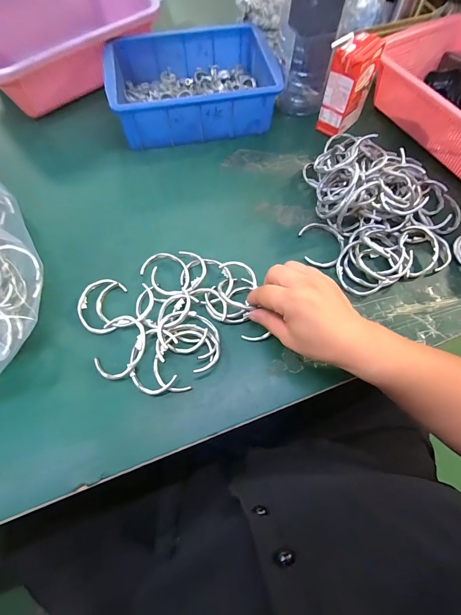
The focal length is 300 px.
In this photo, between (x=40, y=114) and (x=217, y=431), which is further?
(x=40, y=114)

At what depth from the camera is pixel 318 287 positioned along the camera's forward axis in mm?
272

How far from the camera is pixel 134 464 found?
0.28m

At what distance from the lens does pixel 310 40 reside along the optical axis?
435mm

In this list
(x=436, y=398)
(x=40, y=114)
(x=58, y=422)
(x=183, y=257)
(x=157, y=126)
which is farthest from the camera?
(x=40, y=114)

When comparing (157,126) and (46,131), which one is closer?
(157,126)

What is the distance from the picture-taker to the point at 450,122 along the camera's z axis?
0.39 metres

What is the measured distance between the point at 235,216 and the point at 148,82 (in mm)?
313

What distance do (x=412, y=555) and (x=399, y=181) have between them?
15.81 inches

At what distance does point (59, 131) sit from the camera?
0.49 meters

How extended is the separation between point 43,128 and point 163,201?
269 millimetres

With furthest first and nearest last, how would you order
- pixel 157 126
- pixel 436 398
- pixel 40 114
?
pixel 40 114, pixel 157 126, pixel 436 398

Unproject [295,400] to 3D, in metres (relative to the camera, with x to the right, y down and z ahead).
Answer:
(0.068, 0.097, 0.313)

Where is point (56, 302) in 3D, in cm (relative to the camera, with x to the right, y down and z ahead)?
(-20.4, -0.6, 35.0)

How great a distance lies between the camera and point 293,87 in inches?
18.62

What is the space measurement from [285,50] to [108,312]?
444 mm

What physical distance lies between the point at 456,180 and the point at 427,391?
34.4 cm

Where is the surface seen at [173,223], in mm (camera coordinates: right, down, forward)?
(-76, -113, 404)

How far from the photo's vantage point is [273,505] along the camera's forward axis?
22.6 cm

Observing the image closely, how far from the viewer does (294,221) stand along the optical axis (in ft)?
1.33

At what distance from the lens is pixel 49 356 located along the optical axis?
1.074 ft

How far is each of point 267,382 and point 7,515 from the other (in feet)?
0.89
